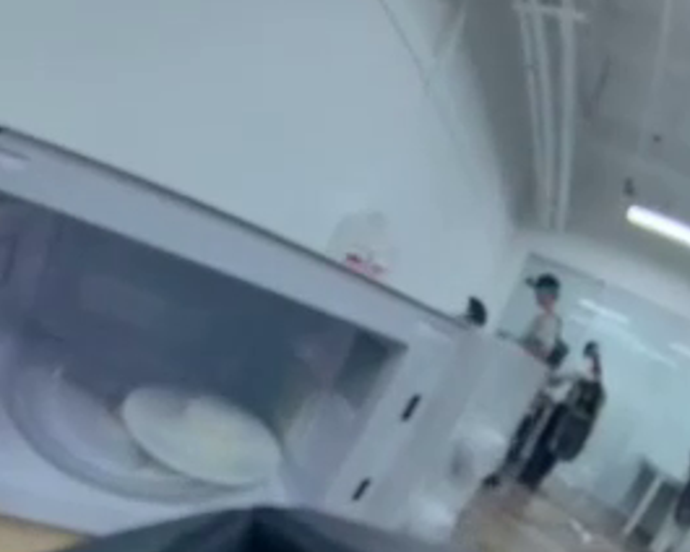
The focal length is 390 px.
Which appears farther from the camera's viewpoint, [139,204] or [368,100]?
[368,100]

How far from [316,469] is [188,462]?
10.5 cm

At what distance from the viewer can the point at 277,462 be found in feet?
1.070

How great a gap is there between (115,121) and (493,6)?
283.7 centimetres

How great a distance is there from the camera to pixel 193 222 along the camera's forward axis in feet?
0.619

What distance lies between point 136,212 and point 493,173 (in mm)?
3637

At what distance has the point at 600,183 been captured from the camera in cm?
427.8

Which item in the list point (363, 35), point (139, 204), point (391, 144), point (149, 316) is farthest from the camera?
point (391, 144)

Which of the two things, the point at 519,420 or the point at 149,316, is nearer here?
the point at 519,420

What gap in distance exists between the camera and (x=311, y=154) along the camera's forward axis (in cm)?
148.7

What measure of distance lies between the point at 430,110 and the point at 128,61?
1.777 meters

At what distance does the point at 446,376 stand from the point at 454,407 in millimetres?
24

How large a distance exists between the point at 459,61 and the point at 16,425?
276.0 cm

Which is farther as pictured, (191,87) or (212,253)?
(191,87)

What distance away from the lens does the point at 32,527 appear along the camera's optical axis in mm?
179

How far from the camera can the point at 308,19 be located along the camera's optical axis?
1269 mm

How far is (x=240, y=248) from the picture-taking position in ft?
0.666

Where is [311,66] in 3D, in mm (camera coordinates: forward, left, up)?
(1348, 96, 757)

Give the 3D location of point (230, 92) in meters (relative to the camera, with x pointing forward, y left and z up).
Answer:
(1.077, 0.315, 0.549)

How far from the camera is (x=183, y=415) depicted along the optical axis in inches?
12.85

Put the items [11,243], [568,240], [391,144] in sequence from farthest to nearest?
[568,240] → [391,144] → [11,243]

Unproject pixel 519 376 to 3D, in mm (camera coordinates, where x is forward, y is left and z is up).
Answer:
(289, -132, -72)

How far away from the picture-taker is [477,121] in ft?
9.294
